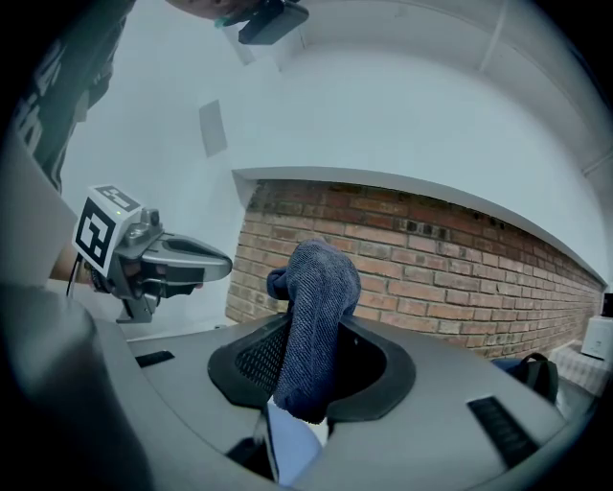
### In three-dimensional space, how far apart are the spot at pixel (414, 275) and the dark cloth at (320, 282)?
roughly 60.5 cm

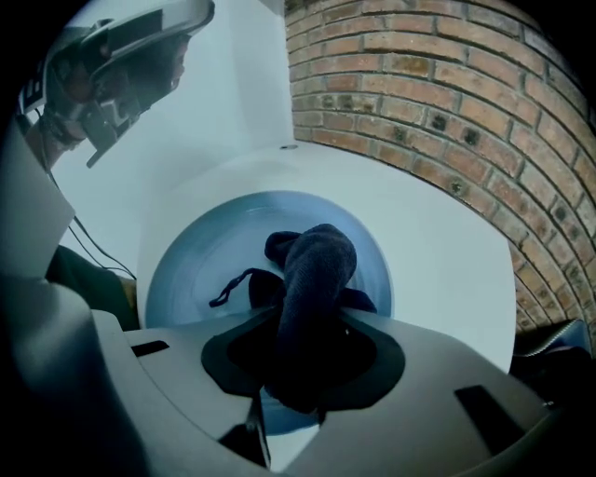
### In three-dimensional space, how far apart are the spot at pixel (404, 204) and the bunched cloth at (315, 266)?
roughly 25.1 cm

